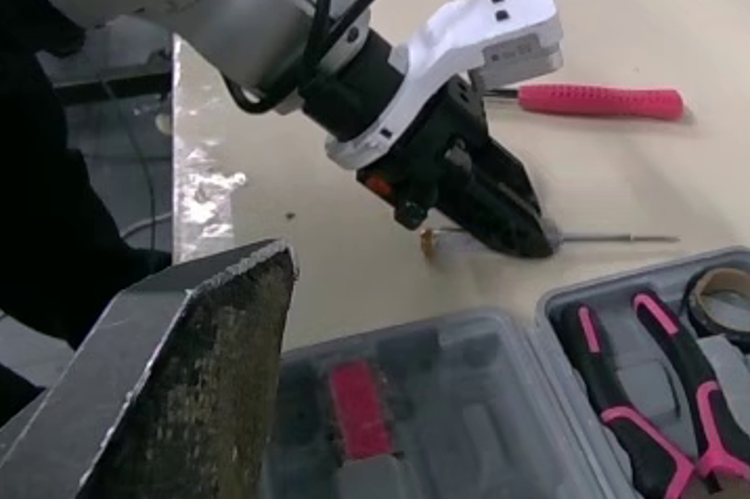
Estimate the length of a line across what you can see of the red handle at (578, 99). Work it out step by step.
Physical span ~ 10.0 cm
Opposite edges: (518, 96), (683, 106)
Apparent span = sqrt((683 - 518)**2 + (106 - 96)**2) = 165 px
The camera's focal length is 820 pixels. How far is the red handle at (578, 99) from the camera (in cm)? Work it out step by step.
Depth = focal length * physical span / apparent span = 820 * 10.0 / 165 = 49.7 cm
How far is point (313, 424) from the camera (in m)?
0.33
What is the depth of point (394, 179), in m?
0.37
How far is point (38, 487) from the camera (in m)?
0.06
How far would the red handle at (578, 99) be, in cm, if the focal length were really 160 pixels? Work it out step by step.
Depth = focal length * physical span / apparent span = 160 * 10.0 / 165 = 9.7 cm
